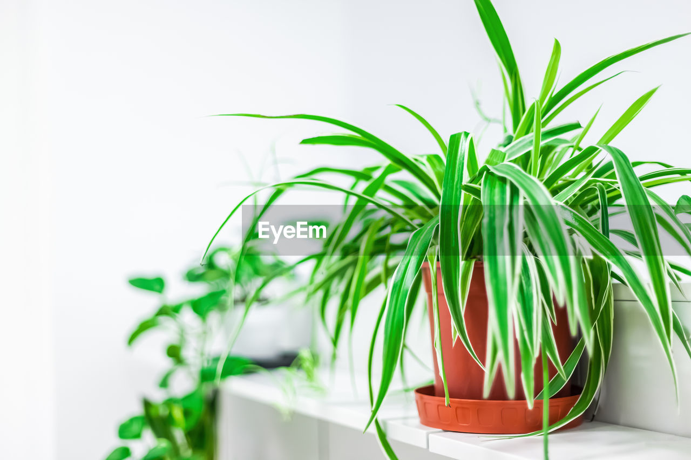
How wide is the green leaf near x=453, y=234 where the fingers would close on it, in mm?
15 mm
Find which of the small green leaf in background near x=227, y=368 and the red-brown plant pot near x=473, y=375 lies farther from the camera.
the small green leaf in background
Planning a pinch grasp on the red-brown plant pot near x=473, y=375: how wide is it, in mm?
154 mm
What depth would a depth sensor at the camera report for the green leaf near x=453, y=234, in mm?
640 mm
